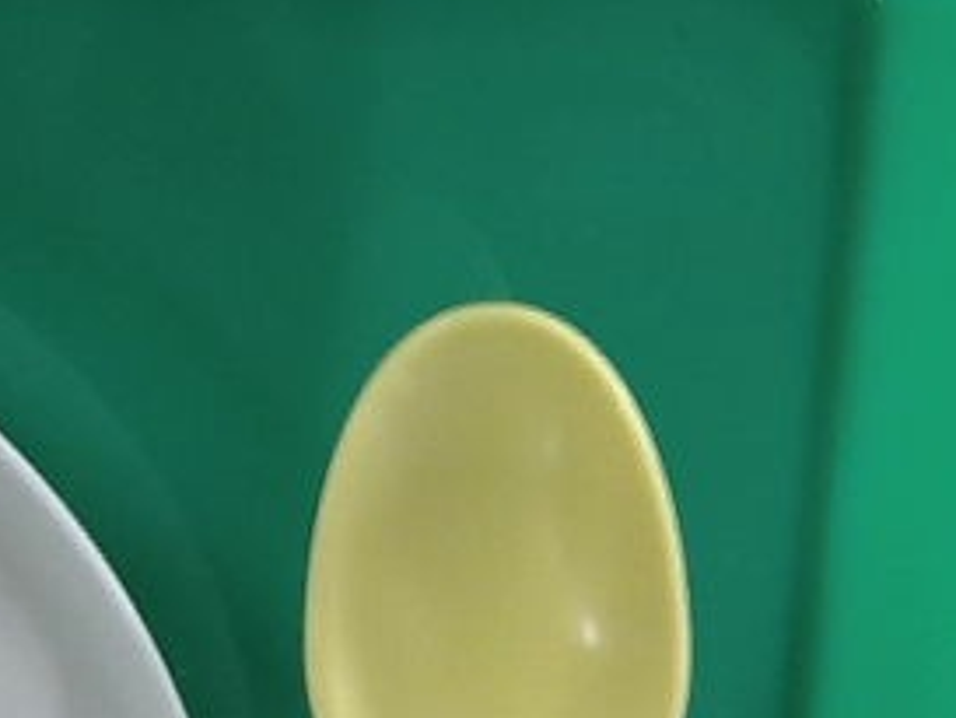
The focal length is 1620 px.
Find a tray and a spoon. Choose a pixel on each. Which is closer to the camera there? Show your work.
Tray: pixel (159, 1), depth ~ 19.9 cm
Spoon: pixel (495, 604), depth ~ 15.5 cm
Compare the depths: 15.5 < 19.9
Answer: spoon
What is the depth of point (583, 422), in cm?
15.8
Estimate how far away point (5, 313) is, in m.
0.203
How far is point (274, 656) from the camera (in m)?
0.208
